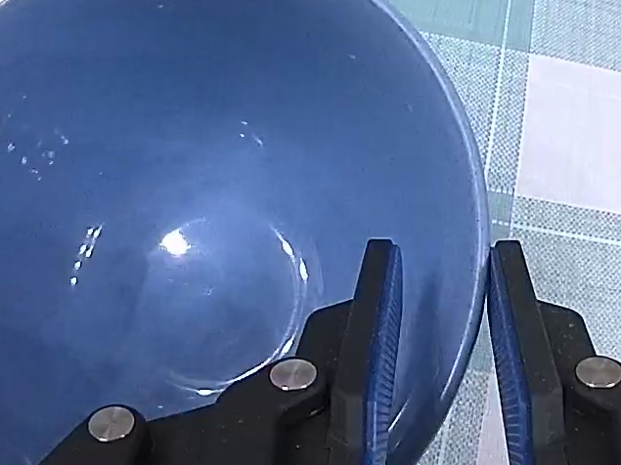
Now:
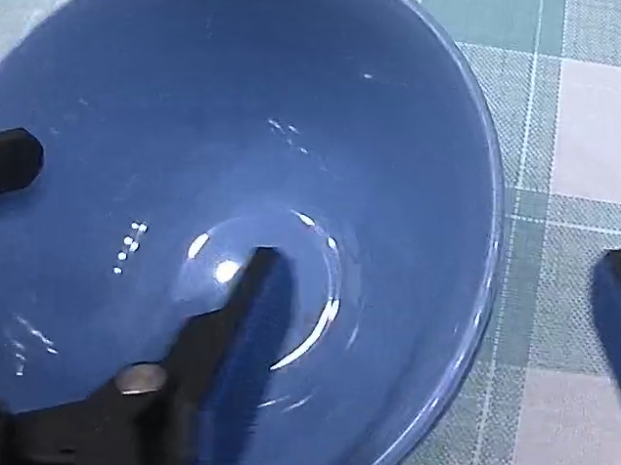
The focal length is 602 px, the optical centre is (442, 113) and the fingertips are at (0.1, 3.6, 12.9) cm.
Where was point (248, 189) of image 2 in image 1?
[206, 188]
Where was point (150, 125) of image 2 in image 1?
[101, 120]
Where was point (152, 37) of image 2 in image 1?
[109, 29]
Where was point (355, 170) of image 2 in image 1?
[318, 175]
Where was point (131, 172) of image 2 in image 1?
[81, 169]
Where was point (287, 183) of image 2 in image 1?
[246, 182]
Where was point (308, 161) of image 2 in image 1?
[269, 160]
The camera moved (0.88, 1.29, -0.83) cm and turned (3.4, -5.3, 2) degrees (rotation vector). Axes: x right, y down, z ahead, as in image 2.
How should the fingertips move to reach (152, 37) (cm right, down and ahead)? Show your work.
Same point in image 1: (109, 29)
Lens distortion: large, but it mostly cancels out here
With the camera's turn undone = (109, 29) rotated by (-3.4, 5.3, -2) degrees = (178, 78)
Parallax in y = 78 − 37 = 41 px
Pixels from centre = 78 − 113 = -35 px
Depth = (focal length × move down − pixels from centre × move ahead) ÷ parallax = (602 × 1.29 − (-35) × (-0.83)) ÷ 41 = (776.58 − 29.05) ÷ 41 = 747.53 ÷ 41 = 18.2 cm
Right of the camera ≈ -9.7 cm
Down from the camera ≈ -2.5 cm
Offset = (right, down, depth) − fingertips = (-9.7, -2.5, 18.2) − (0.1, 3.6, 12.9) = (-9.8, -6.1, 5.3) cm
If I closed now, would that point be between the fingertips? no
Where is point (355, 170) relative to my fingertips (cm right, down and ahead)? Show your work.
Same point in image 1: (318, 175)
Lens distortion: small
With the camera's turn undone = (318, 175) rotated by (-3.4, 5.3, -2) degrees = (377, 214)
Parallax in y = 214 − 170 = 44 px
Pixels from centre = 214 − 113 = 101 px
Depth = (focal length × move down − pixels from centre × move ahead) ÷ parallax = (602 × 1.29 − 101 × (-0.83)) ÷ 44 = (776.58 − (-83.83)) ÷ 44 = 860.41 ÷ 44 = 19.6 cm
Right of the camera = (x − centre x) × depth ÷ focal length = (355 − 442) × 19.6 ÷ 602 = -2.8 cm
Down from the camera = (y − centre y) × depth ÷ focal length = (170 − 113) × 19.6 ÷ 602 = 1.9 cm
Offset = (right, down, depth) − fingertips = (-2.8, 1.9, 19.6) − (0.1, 3.6, 12.9) = (-2.9, -1.7, 6.7) cm
If I closed now, would that point be between the fingertips? no
